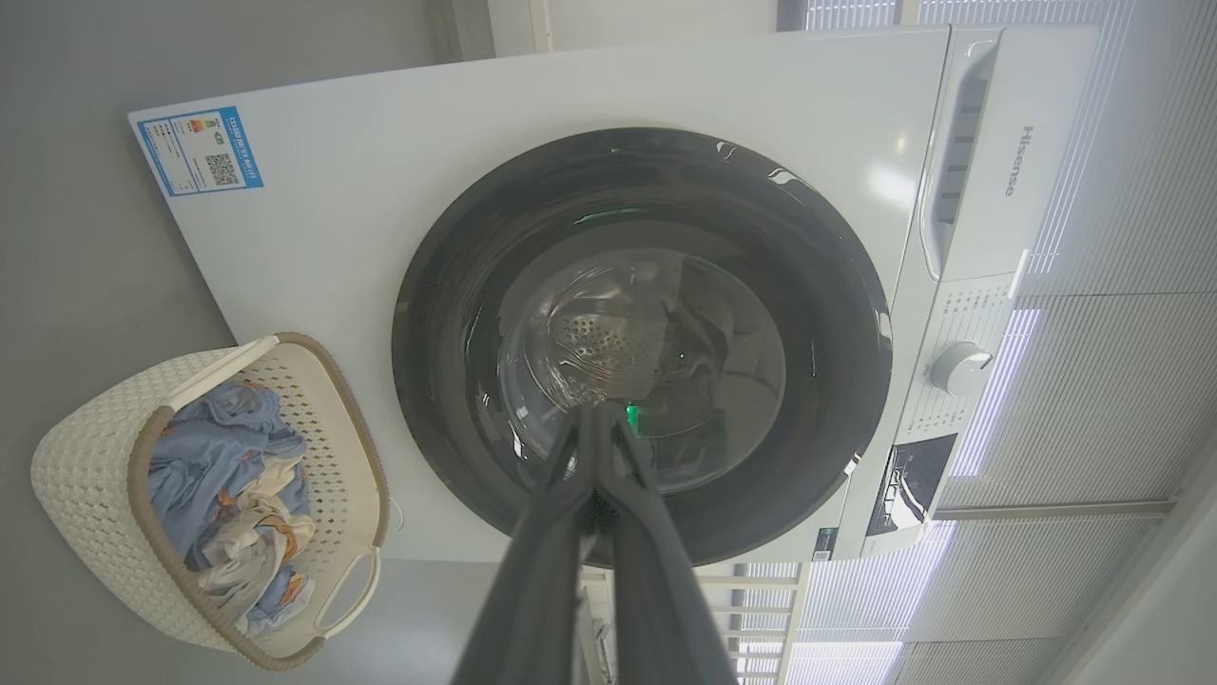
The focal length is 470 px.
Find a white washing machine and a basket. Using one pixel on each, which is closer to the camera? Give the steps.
White washing machine: at (699, 231), depth ≈ 39.2 cm
Basket: at (95, 450), depth ≈ 31.3 cm
Compare the depths: 31.3 < 39.2
Closer: basket
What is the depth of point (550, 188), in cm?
36.5
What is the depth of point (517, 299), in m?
0.435
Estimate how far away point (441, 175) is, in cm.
39.1
